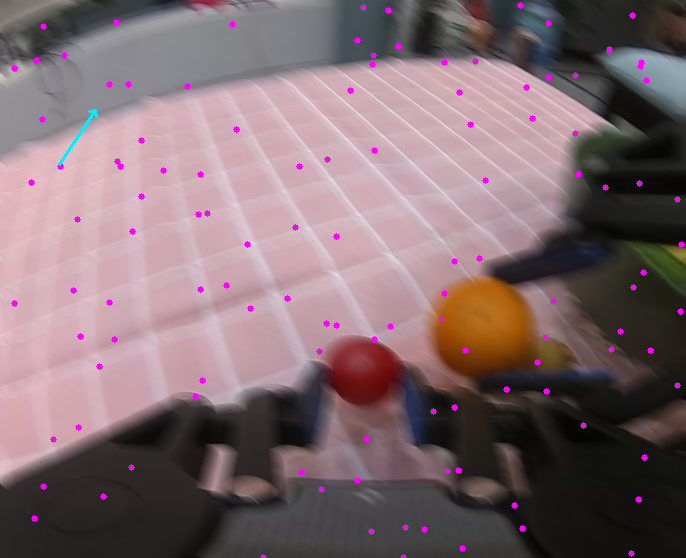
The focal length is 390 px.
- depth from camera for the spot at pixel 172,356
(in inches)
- about 7.6 inches
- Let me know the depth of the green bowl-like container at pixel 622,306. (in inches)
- about 6.9 inches
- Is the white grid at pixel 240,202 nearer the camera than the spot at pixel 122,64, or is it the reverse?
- the white grid at pixel 240,202
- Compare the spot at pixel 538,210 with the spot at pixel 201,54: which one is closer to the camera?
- the spot at pixel 538,210
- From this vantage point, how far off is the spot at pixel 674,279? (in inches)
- about 6.5 inches
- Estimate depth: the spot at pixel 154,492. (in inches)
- about 2.1 inches
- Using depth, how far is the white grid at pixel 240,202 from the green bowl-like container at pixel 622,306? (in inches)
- about 10.2 inches
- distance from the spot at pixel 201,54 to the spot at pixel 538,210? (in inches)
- about 56.5 inches
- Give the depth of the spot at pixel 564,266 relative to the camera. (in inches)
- about 5.3 inches
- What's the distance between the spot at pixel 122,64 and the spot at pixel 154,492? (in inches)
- about 61.2 inches
